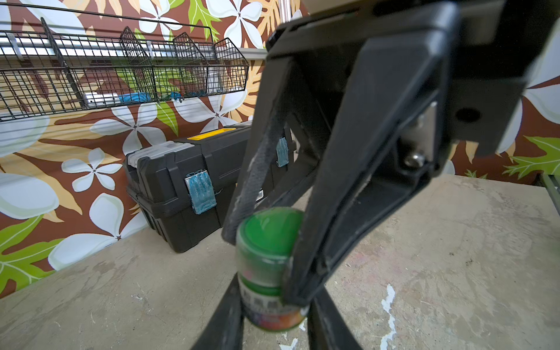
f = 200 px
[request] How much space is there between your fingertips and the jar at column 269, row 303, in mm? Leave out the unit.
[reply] 28
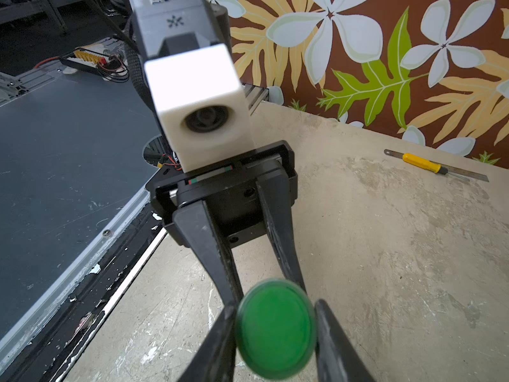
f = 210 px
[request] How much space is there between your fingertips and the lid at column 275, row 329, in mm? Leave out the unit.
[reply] 12
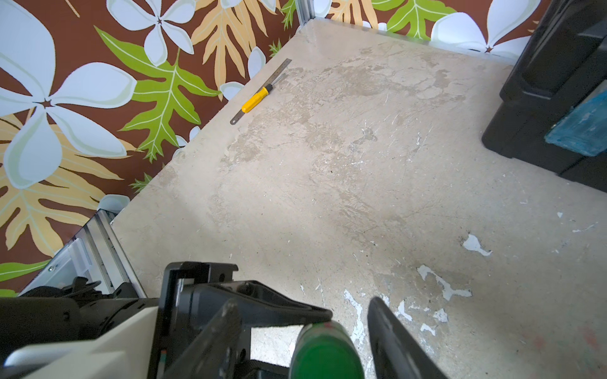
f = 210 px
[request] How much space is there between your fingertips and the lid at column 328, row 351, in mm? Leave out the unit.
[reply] 19
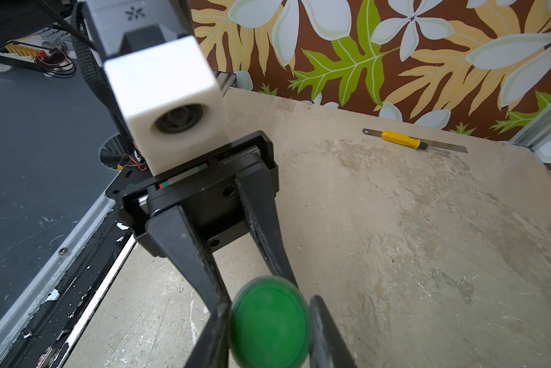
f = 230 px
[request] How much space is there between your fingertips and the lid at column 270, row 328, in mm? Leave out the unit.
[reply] 8
